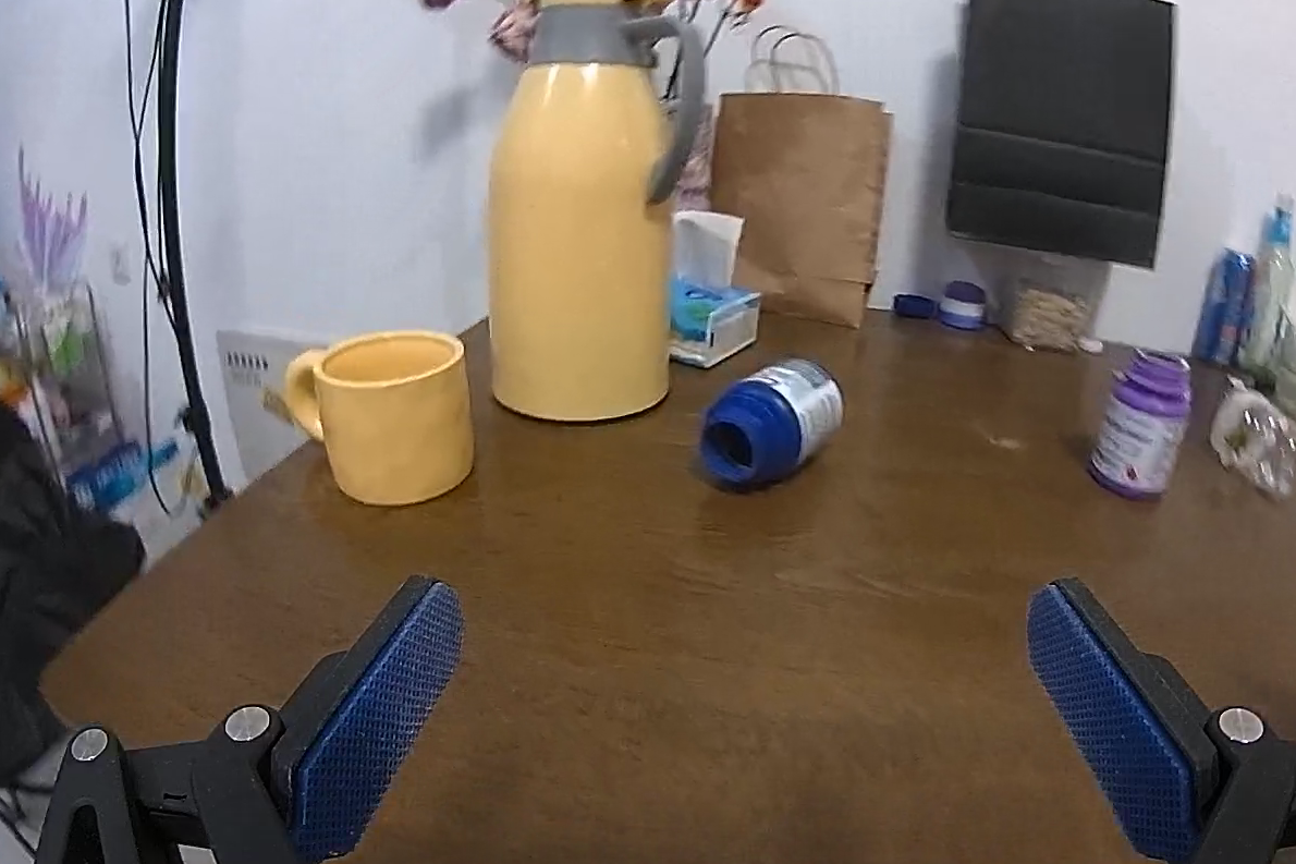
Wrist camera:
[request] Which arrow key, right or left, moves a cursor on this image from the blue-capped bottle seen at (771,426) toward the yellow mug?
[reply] left
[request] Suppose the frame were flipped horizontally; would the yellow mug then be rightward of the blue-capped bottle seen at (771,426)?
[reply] yes
